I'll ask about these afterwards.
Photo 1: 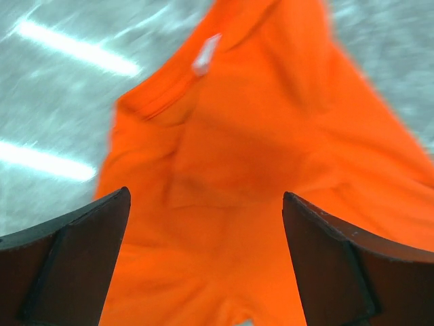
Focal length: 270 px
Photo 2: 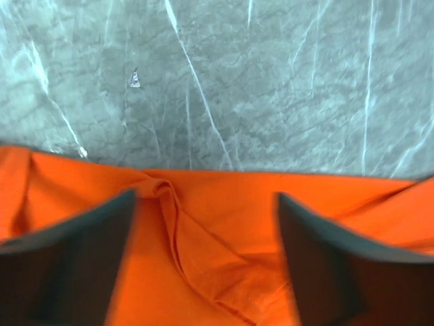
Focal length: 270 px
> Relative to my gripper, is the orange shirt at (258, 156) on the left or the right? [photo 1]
Right, judging by the image.
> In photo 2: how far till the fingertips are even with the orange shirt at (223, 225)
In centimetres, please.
About 2.1 cm along the axis.
